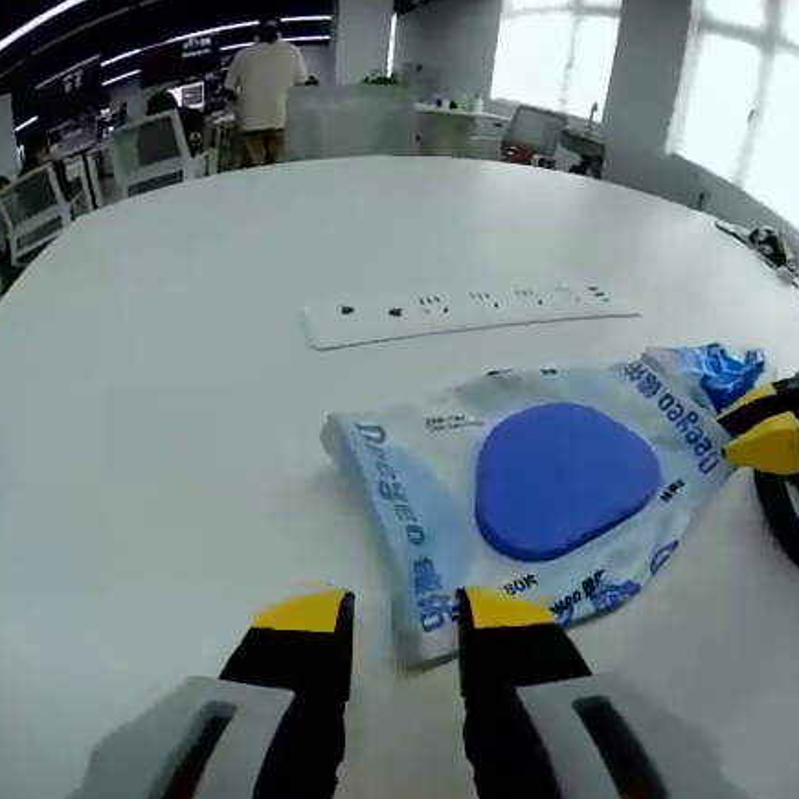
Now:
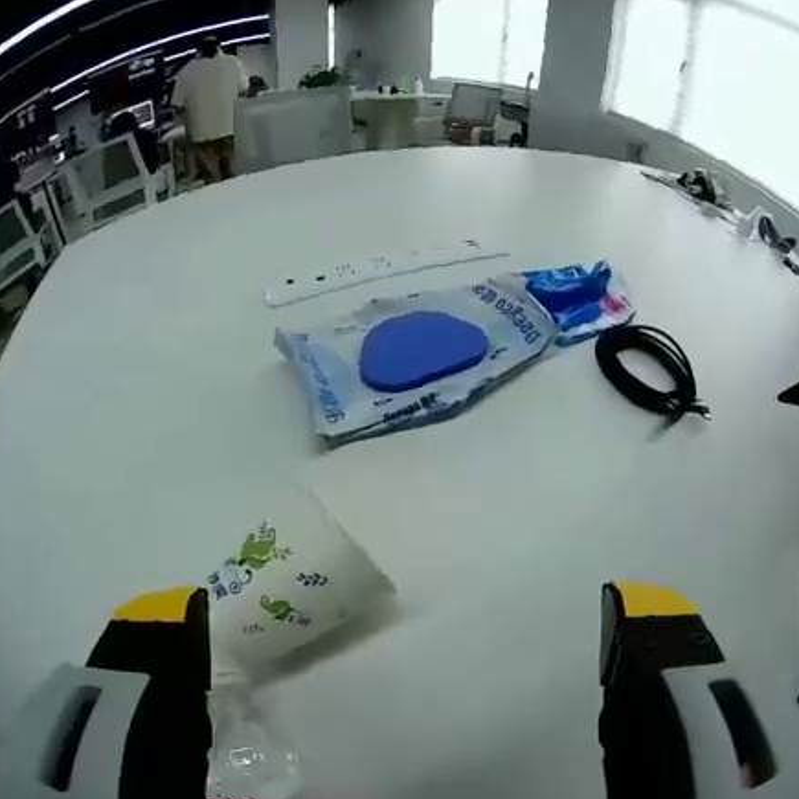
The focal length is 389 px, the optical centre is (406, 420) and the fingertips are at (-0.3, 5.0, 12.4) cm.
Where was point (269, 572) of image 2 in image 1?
out of view
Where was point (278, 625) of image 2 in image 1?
out of view
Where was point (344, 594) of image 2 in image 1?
out of view
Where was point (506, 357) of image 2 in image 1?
[684, 497]
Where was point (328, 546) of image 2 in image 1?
out of view
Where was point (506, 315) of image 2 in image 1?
[674, 422]
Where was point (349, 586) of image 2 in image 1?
out of view
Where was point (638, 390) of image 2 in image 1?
out of view
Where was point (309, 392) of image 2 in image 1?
[392, 558]
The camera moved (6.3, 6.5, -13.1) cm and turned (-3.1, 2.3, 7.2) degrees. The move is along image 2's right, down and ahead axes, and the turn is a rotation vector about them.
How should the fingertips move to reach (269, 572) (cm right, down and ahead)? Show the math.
Match in image 1: out of view, so can't triangulate
Estimated depth ≈ 14.9 cm
Right of the camera ≈ -5.9 cm
Down from the camera ≈ 6.5 cm
Offset = (right, down, depth) - fingertips = (-5.9, 6.5, 14.9) - (-0.3, 5.0, 12.4) = (-5.6, 1.5, 2.5) cm
Would closing now pinch that exact spot? no
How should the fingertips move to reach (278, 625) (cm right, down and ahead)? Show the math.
Match in image 1: out of view, so can't triangulate
Estimated depth ≈ 14.5 cm
Right of the camera ≈ -5.6 cm
Down from the camera ≈ 8.9 cm
Offset = (right, down, depth) - fingertips = (-5.6, 8.9, 14.5) - (-0.3, 5.0, 12.4) = (-5.3, 3.9, 2.1) cm
Would closing now pinch that exact spot? no
